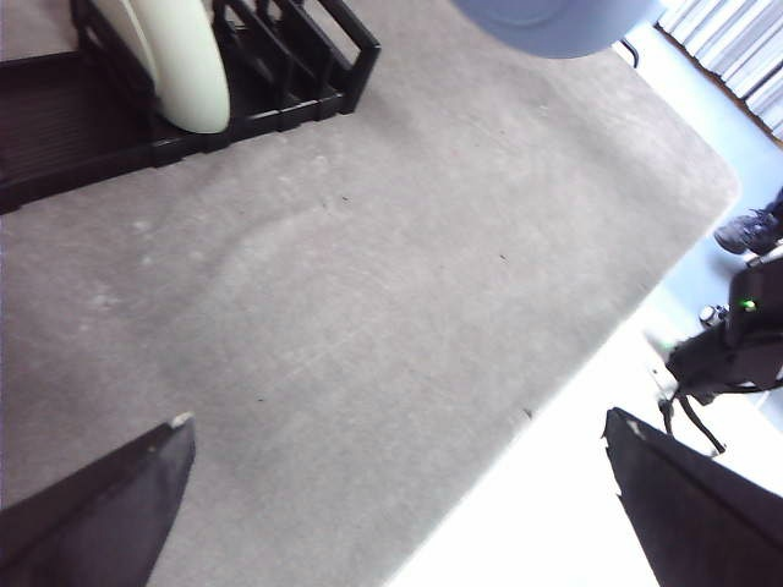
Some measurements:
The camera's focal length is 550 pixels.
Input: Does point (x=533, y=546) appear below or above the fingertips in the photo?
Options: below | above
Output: below
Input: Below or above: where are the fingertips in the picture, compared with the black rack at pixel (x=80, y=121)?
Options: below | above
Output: below
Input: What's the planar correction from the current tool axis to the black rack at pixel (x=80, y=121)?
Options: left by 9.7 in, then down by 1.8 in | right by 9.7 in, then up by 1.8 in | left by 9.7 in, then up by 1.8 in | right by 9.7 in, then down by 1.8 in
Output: left by 9.7 in, then up by 1.8 in
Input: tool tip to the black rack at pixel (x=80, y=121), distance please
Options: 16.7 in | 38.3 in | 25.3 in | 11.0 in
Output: 16.7 in
